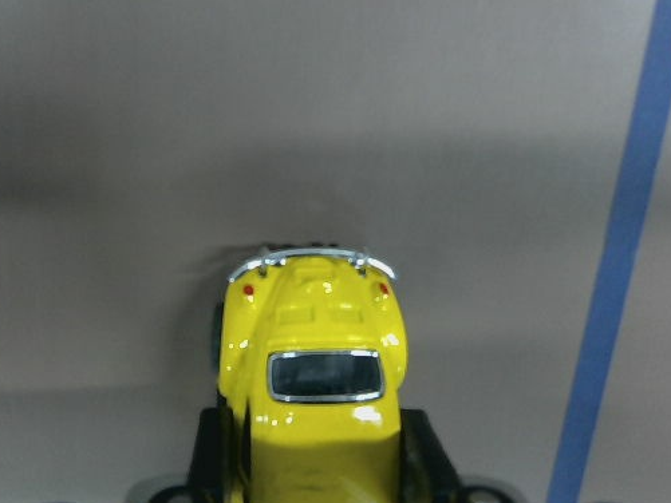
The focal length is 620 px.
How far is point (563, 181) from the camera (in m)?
0.160
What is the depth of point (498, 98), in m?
0.154
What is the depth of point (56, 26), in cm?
14.4
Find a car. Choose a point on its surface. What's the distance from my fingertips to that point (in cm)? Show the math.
Where the fingertips would meet: pixel (310, 447), depth ≈ 16.0 cm
Car: pixel (314, 339), depth ≈ 13.8 cm
Forward = object depth - fingertip depth = 13.8 - 16.0 = -2.2 cm
Right of the fingertips ≈ -0.1 cm
Down from the fingertips ≈ -3.2 cm
Distance = √(forward² + right² + down²) = √((-2.2)² + (-0.1)² + (-3.2)²) = 3.9 cm
